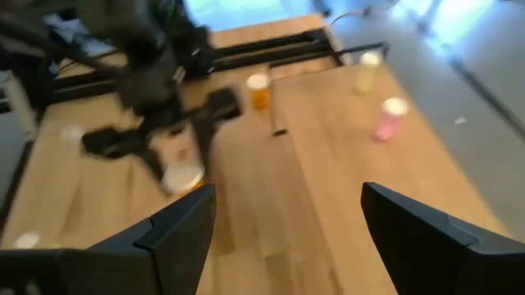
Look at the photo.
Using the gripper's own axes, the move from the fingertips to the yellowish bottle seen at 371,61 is 133 millimeters right, 39 millimeters up and 299 millimeters forward.
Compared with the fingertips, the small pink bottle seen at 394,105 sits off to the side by 143 millimeters right.
